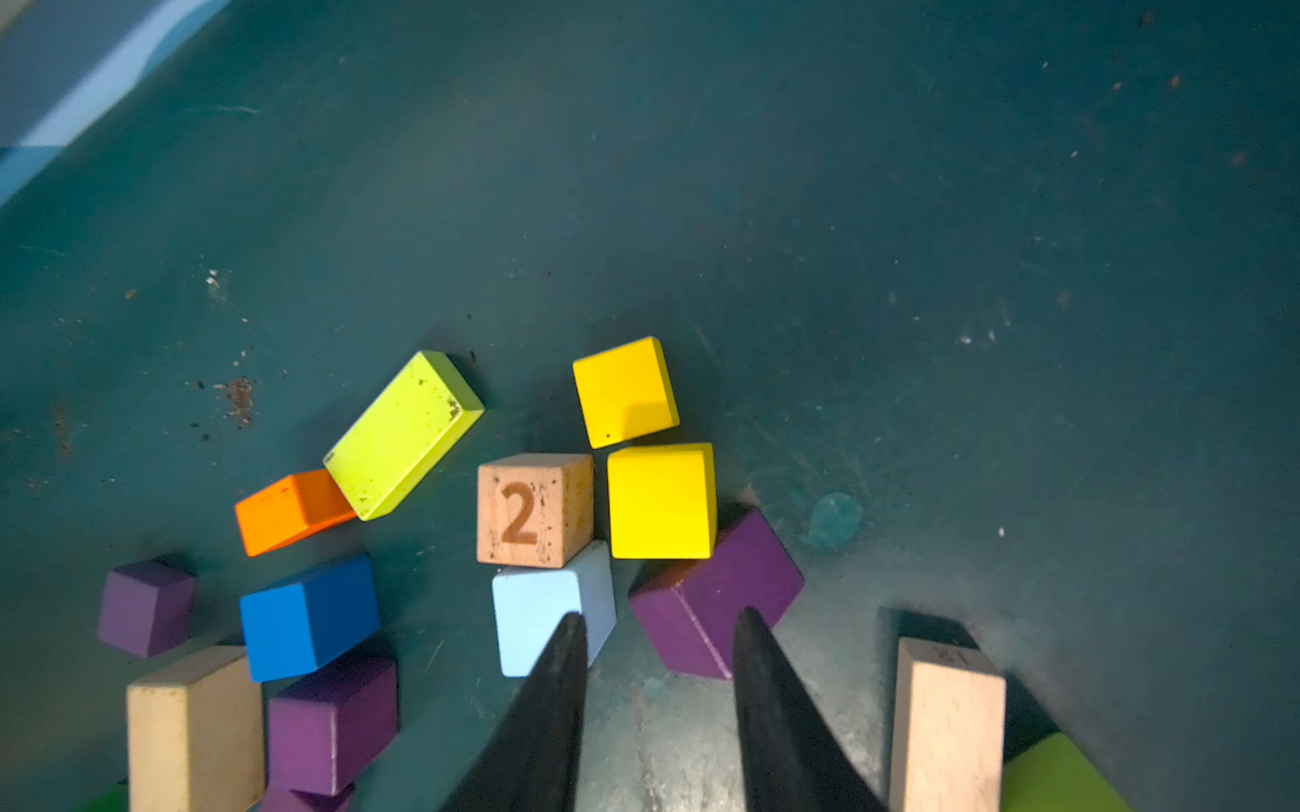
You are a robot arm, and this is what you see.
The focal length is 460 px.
The yellow cube near x=661, y=503 measures 32 mm across.
The distance from the light blue cube near x=542, y=604 to the oblong purple brick near x=715, y=597 is 53 mm.
In this image, the depth of the oblong purple brick near x=715, y=597 is roughly 136 mm.
